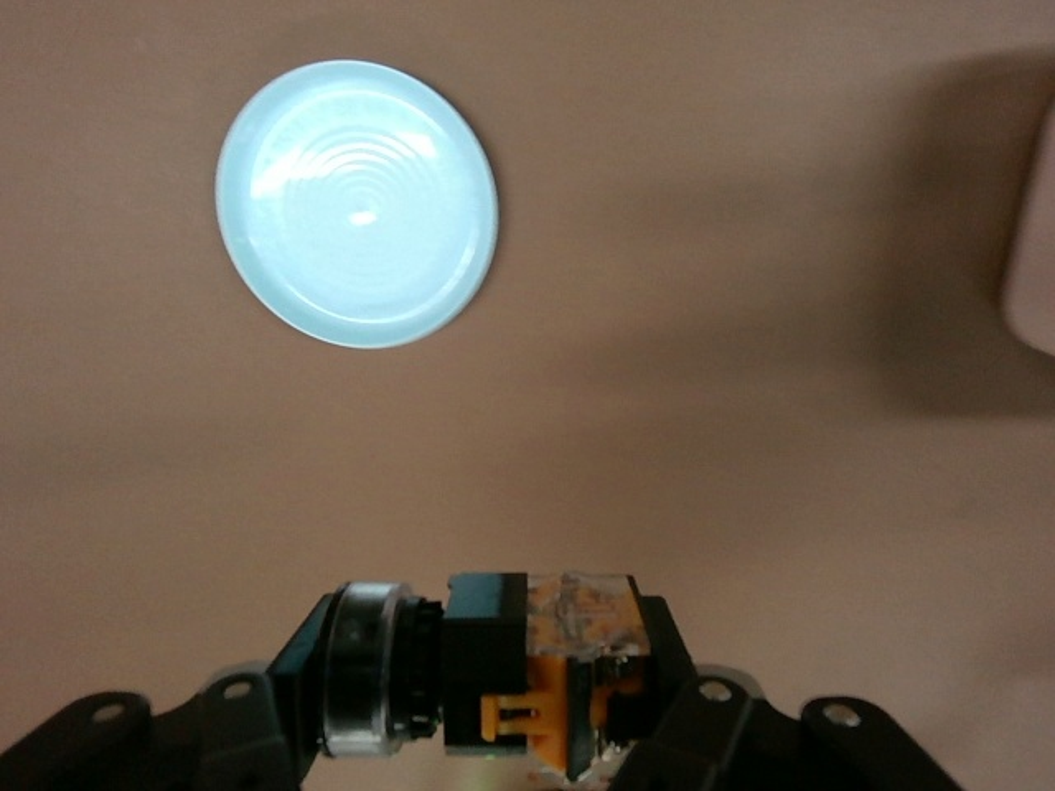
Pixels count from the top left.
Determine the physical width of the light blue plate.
186 mm
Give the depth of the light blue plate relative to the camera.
436 mm
